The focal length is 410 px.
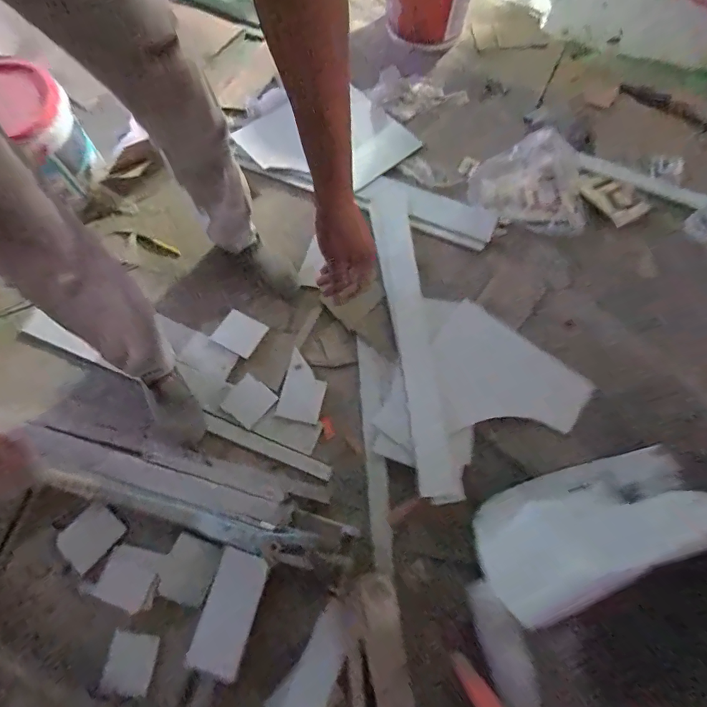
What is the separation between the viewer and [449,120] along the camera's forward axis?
55.85 inches

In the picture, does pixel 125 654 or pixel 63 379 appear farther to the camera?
pixel 63 379

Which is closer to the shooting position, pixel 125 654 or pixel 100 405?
pixel 125 654

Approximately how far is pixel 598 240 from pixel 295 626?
117.0cm

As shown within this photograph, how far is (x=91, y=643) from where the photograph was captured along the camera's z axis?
0.832 m

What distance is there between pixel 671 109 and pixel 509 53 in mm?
533

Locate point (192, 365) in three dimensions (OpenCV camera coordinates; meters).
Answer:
(-0.392, 0.030, 1.000)

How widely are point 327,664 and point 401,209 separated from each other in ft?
3.550

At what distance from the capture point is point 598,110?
1.334 meters

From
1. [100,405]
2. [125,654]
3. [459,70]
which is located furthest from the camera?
[459,70]

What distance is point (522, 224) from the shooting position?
110.8 cm

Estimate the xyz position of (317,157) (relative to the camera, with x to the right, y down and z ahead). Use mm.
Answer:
(-43, -233, 488)

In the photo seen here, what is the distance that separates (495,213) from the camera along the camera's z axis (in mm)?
1145

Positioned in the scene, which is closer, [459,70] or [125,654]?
[125,654]

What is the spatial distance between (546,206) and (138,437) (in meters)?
1.196

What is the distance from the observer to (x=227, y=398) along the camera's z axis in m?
0.985

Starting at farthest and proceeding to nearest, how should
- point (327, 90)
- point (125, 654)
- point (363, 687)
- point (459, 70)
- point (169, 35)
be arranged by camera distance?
point (459, 70), point (125, 654), point (363, 687), point (169, 35), point (327, 90)

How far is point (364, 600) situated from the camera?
79.1 centimetres

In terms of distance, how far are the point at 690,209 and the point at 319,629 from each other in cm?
143.1

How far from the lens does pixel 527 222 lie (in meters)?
1.101

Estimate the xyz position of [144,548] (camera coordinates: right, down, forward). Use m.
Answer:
(-0.444, 0.415, 0.874)

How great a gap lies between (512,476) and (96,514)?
92.1cm

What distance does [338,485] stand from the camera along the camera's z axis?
2.977 ft
